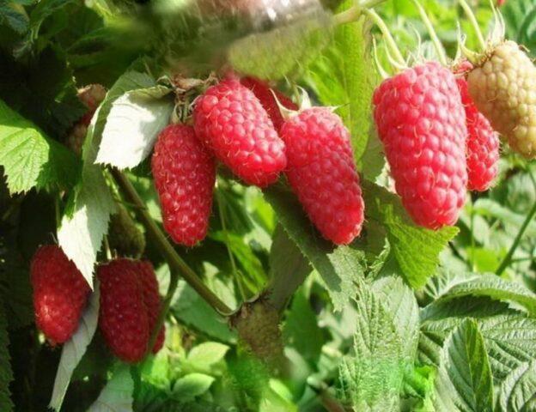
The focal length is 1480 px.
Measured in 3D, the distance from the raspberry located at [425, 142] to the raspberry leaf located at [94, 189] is 96 millimetres.
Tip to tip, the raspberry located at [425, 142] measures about 39 millimetres.
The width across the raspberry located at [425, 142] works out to 20 millimetres.
